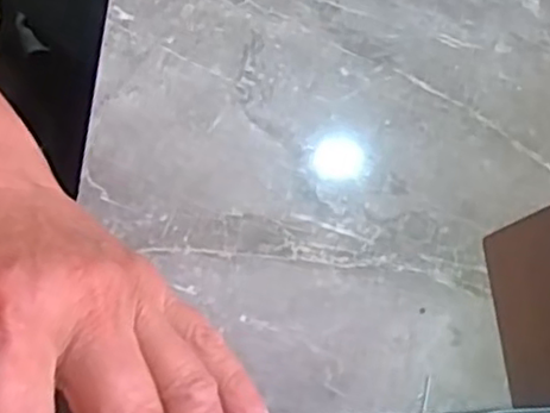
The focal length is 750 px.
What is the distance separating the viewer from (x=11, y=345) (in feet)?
0.751

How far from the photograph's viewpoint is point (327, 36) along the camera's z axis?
35.8cm

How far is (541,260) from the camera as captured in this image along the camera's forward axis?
283 mm

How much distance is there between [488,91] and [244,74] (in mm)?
115

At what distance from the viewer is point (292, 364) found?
0.286 metres

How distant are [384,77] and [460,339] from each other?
0.128 meters

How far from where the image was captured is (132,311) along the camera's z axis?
0.252 m

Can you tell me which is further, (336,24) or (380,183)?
(336,24)

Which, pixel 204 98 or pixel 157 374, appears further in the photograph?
pixel 204 98

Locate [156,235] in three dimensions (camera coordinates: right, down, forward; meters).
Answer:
(-0.047, 0.011, 0.315)

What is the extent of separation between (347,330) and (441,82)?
0.127m

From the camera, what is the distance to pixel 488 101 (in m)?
0.336

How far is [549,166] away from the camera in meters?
0.319

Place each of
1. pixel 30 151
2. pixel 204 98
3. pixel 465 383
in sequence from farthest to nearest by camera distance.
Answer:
pixel 204 98 → pixel 30 151 → pixel 465 383

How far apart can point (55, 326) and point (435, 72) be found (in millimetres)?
203

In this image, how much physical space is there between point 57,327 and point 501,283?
0.163 metres

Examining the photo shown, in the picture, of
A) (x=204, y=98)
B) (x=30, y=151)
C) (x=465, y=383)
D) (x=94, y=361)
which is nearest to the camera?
(x=94, y=361)

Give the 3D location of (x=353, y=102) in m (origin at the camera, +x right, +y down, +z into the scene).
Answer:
(0.036, -0.048, 0.340)

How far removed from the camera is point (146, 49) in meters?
0.358

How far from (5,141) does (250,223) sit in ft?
0.321

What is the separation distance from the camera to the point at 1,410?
226 millimetres

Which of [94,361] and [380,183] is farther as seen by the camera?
[380,183]

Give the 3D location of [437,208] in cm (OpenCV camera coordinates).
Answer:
(6.9, 0.1, 31.2)
